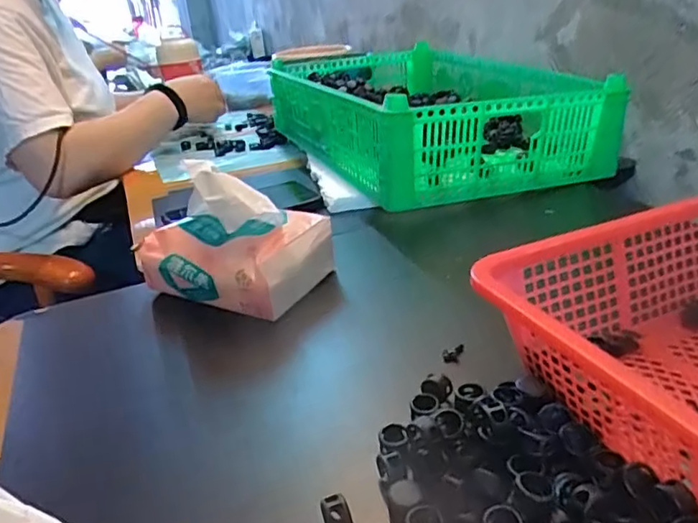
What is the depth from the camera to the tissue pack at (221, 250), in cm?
46.7
